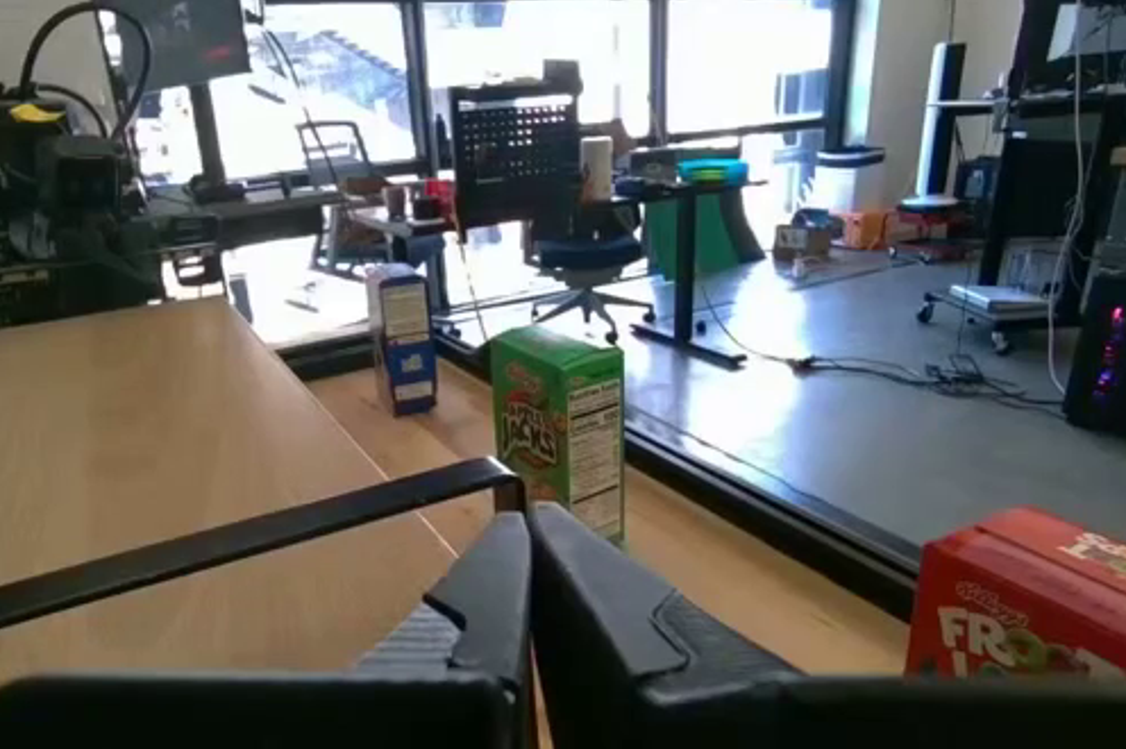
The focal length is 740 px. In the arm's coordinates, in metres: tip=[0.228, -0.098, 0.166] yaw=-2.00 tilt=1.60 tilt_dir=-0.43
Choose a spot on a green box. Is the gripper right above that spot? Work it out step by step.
Green box: at (555, 373)
Where the gripper would land: (540, 719)
Gap right in the image ≈ 0.033 m
Gap up in the image ≈ 0.275 m
Image right, in the arm's axes = (cos(yaw), sin(yaw)) = (cos(-2.00), sin(-2.00)) = (-0.416, -0.909)
Image up, in the arm's axes = (-sin(yaw), cos(yaw)) = (0.909, -0.416)
Move = gap right * image right + gap up * image up = 0.033 * (-0.416, -0.909) + 0.275 * (0.909, -0.416) = (0.236, -0.144) m
Goal = tip + move = (0.228, -0.098) + (0.236, -0.144) = (0.464, -0.242) m
Length of the move = sqrt(0.236^2 + (-0.144)^2) = 0.276 m
Lined up (within 0.02 m)? 0.276 >= 0.02, so no
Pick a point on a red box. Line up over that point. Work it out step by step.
Red box: at (1045, 600)
Where the gripper would land: (540, 719)
Gap right in the image ≈ 0.143 m
Gap up in the image ≈ 0.074 m
Image right, in the arm's axes = (cos(yaw), sin(yaw)) = (cos(-2.00), sin(-2.00)) = (-0.416, -0.909)
Image up, in the arm's axes = (-sin(yaw), cos(yaw)) = (0.909, -0.416)
Move = gap right * image right + gap up * image up = 0.143 * (-0.416, -0.909) + 0.074 * (0.909, -0.416) = (0.008, -0.161) m
Goal = tip + move = (0.228, -0.098) + (0.008, -0.161) = (0.236, -0.259) m
Length of the move = sqrt(0.008^2 + (-0.161)^2) = 0.161 m
Lined up already (within 0.02 m)? 0.161 >= 0.02, so no
